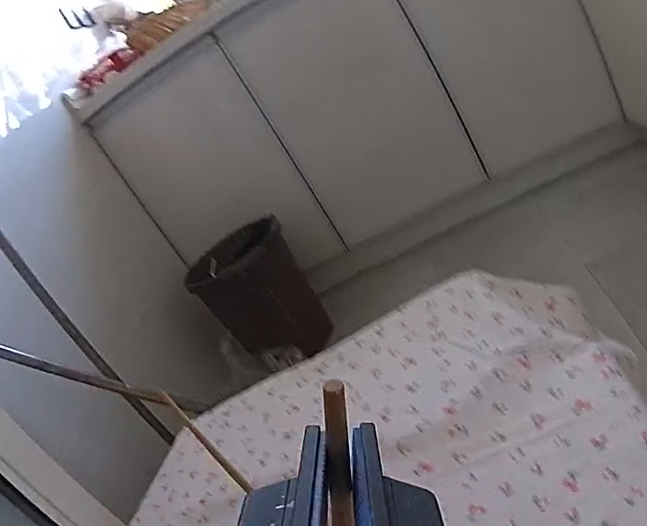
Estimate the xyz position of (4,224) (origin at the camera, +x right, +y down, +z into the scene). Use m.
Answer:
(-0.586, -0.083, 0.878)

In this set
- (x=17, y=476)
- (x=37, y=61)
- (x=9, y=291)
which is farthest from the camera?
(x=37, y=61)

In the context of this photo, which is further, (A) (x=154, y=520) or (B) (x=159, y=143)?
(B) (x=159, y=143)

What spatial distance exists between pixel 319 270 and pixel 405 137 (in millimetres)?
416

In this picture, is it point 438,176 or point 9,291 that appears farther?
point 438,176

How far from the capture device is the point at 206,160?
1302 mm

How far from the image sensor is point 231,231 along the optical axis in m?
1.386

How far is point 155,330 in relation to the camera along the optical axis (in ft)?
3.857

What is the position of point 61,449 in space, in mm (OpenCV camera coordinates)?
(-426, 292, 766)

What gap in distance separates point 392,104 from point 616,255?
0.605m

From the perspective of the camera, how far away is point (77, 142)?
3.959 feet

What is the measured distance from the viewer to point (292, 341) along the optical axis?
1207 millimetres

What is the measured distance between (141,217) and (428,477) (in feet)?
3.595

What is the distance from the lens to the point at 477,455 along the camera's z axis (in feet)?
1.427

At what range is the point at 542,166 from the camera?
1.282 m

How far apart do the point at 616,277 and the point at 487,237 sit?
0.407 m

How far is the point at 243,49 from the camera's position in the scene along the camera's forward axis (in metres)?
1.180

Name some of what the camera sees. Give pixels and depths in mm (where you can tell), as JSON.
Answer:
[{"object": "single wooden chopstick", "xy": [335, 410]}, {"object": "tablecloth", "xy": [570, 460], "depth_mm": 377}]
